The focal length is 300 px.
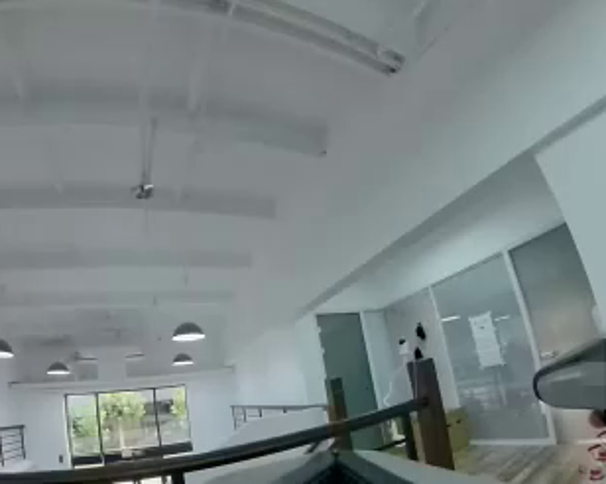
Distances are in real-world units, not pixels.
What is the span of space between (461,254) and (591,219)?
299.8cm

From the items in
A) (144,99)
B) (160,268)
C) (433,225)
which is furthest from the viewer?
(160,268)

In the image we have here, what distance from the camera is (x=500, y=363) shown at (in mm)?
3132

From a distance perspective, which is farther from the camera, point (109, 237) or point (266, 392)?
point (266, 392)

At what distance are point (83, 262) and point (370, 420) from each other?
5145 millimetres

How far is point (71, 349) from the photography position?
6.05 m

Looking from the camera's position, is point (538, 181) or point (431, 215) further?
point (538, 181)

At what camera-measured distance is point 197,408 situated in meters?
6.27

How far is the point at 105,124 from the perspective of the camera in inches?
108.75

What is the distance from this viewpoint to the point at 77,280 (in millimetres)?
5083

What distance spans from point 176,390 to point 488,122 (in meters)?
7.78

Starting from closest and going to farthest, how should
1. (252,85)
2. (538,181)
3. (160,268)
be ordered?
(252,85) → (538,181) → (160,268)

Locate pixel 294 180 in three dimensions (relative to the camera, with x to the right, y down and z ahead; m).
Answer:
(-0.121, -0.832, 4.059)

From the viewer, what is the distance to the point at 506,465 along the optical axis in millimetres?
2173

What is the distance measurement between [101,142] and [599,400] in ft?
12.63

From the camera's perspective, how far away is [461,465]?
102.02 inches

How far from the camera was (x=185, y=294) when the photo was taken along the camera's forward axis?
6.37 metres

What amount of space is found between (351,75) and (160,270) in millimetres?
4648

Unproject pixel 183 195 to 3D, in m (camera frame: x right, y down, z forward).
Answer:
(-1.608, -0.660, 4.032)

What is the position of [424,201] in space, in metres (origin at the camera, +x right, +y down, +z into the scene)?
(0.847, -0.308, 2.044)

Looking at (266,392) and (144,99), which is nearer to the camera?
(144,99)

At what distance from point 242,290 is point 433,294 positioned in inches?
149.23

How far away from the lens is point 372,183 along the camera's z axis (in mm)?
2593
